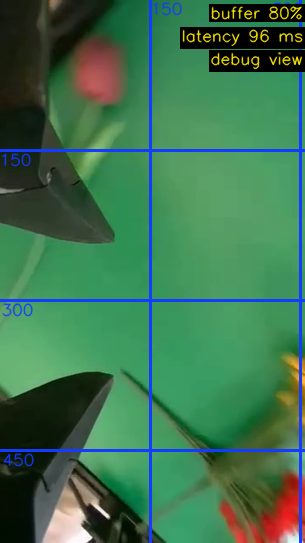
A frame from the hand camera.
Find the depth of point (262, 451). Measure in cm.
Point (262, 451) has a depth from the camera of 31.4 centimeters.
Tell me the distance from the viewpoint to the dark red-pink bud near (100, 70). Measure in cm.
In camera coordinates, the dark red-pink bud near (100, 70) has a depth of 21.6 centimeters.
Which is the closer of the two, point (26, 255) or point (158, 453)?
Weighing point (26, 255) against point (158, 453) for camera distance, the nearer is point (26, 255).
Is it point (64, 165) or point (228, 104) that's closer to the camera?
Of point (64, 165) and point (228, 104), nearest the camera position is point (64, 165).
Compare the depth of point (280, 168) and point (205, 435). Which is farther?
Comparing how far point (280, 168) and point (205, 435) are from the camera, the farther is point (205, 435).
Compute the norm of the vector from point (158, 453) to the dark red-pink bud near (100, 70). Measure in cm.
As the crow flies, point (158, 453) to the dark red-pink bud near (100, 70) is 39.6 centimeters.
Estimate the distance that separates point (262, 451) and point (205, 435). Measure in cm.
The actual distance between point (262, 451) and point (205, 435) is close to 6.9 centimeters.
